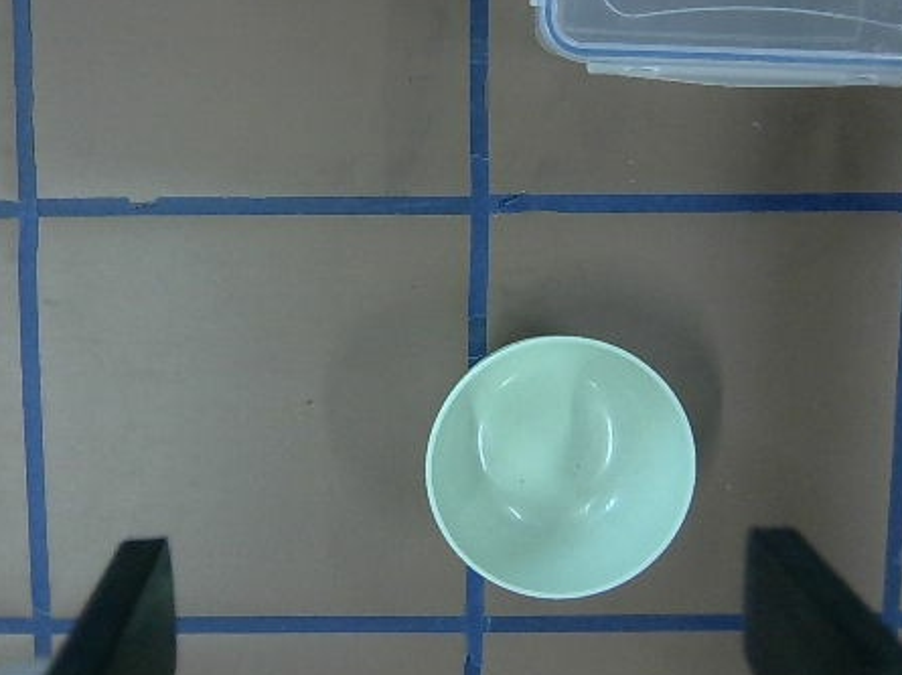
[request] Please estimate how far the green bowl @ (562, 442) lies ahead of the gripper tips along its pointing axis. Answer in centimeters.
[reply] 35.3 centimeters
[request] How far is the green bowl displaced sideways from the gripper fingers? Answer in centimeters.
[reply] 8.6 centimeters right
